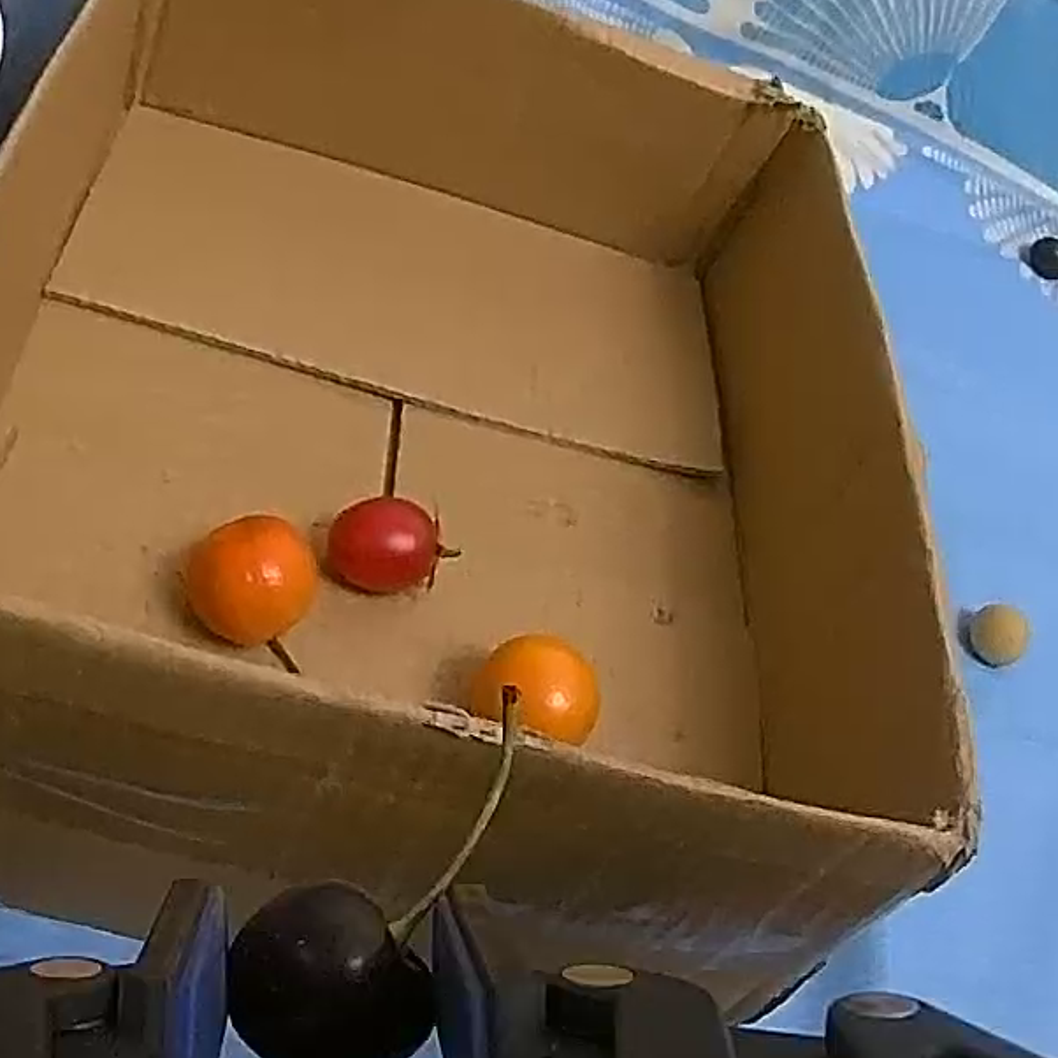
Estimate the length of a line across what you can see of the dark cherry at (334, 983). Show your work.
Physical size ≈ 2.0 cm
Edges: (252, 1051), (394, 934)
Size in pixels = √((394 − 252)² + (1051 − 934)²) = 184 px
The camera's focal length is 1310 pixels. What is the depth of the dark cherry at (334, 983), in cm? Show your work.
Depth = focal length × physical size ÷ size in pixels = 1310 × 2.0 ÷ 184 = 14.2 cm
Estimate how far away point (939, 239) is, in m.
0.69
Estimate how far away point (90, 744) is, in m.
0.29
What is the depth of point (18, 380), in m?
0.43
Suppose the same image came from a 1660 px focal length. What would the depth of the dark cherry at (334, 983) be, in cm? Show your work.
Depth = focal length × physical size ÷ size in pixels = 1660 × 2.0 ÷ 184 = 18.0 cm
